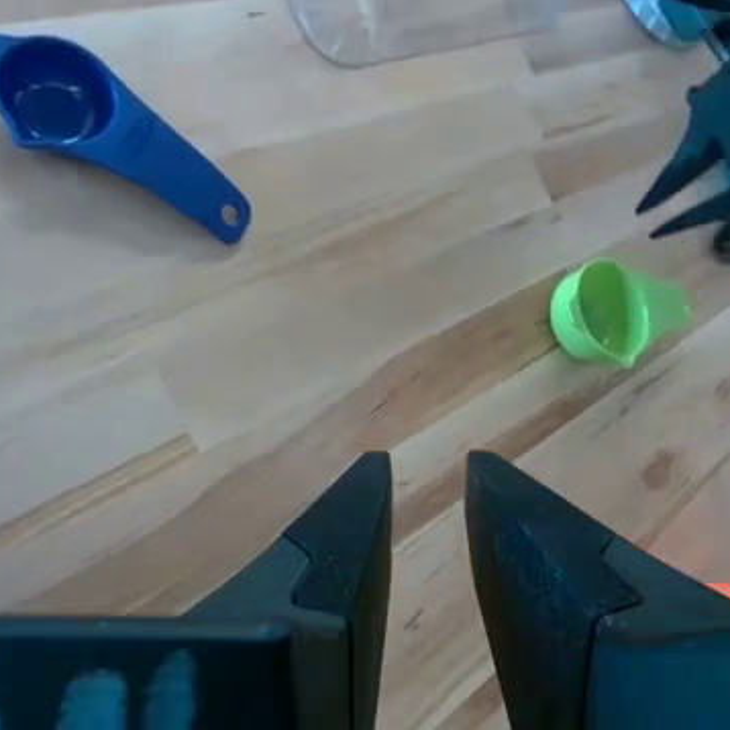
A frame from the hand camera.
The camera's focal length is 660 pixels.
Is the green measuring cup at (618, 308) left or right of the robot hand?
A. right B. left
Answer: A
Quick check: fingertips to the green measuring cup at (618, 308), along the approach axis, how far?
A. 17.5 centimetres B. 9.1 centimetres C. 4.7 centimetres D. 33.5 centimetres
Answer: D
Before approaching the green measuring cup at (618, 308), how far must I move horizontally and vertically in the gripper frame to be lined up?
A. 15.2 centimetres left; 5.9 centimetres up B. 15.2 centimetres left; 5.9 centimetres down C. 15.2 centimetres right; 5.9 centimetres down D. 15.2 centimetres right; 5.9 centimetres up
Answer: C
